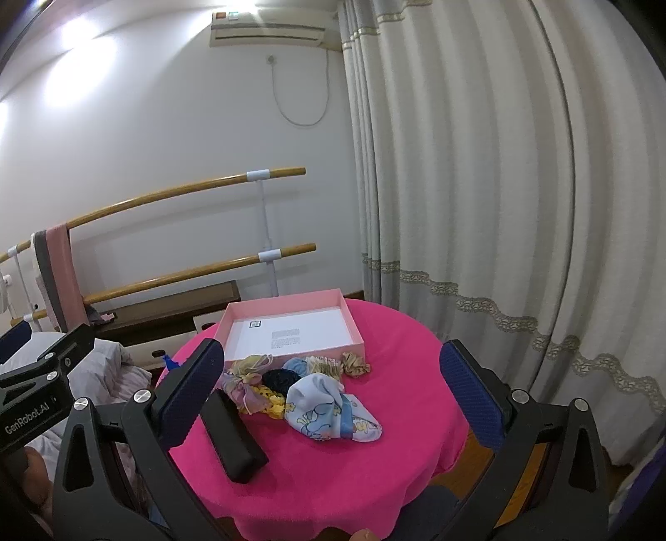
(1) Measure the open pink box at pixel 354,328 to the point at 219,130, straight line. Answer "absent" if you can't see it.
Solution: As the crow flies, the open pink box at pixel 354,328 to the point at 219,130 is 65.3 inches.
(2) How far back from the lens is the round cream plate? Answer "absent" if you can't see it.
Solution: absent
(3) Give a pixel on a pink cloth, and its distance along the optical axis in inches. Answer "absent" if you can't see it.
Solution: 399,333, 20.7 inches
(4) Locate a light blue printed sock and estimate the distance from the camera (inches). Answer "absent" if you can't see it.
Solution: 328,408, 12.4 inches
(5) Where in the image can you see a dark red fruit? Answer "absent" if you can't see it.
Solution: absent
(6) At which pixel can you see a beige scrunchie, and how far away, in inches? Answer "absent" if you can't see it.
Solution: 354,363, 16.4 inches
